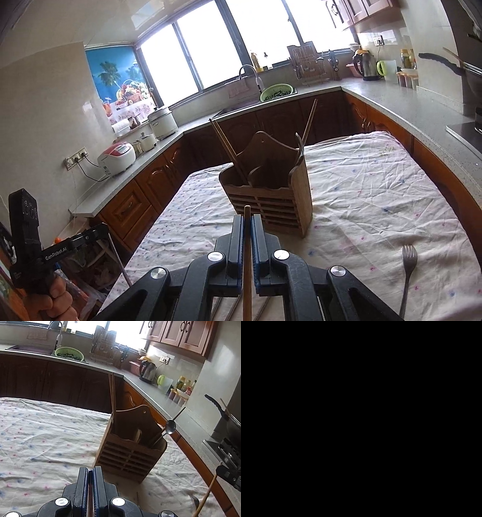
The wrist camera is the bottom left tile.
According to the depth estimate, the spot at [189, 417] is 111.4 cm from the camera.
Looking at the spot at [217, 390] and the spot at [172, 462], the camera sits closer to the spot at [172, 462].
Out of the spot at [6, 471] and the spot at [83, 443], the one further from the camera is the spot at [83, 443].
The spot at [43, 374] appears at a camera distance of 125.0 cm.
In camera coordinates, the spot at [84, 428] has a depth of 53.6 cm.
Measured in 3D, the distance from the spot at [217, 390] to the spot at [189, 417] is 29.4 cm.
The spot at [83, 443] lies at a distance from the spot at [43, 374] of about 107.2 cm.
